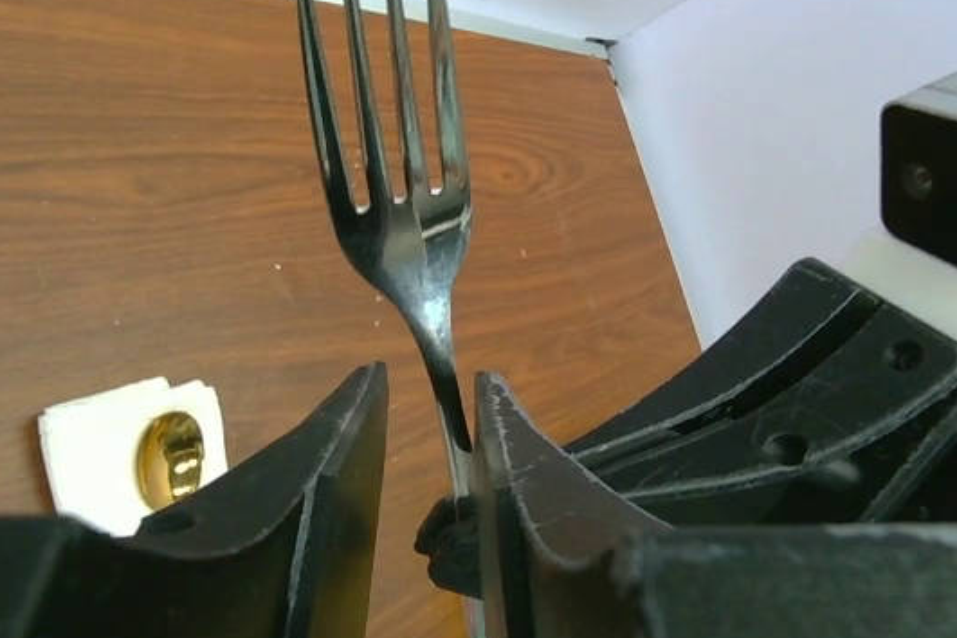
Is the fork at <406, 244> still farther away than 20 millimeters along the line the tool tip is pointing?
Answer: no
